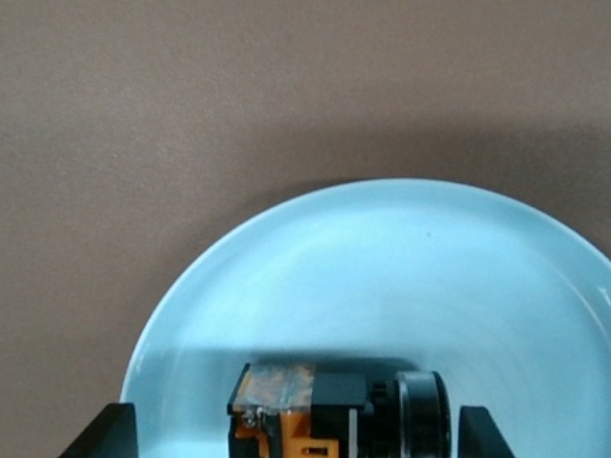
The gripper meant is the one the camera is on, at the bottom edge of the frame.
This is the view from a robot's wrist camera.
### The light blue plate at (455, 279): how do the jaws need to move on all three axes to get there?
Right: 2.0 inches, up: 1.8 inches and forward: 0.7 inches.

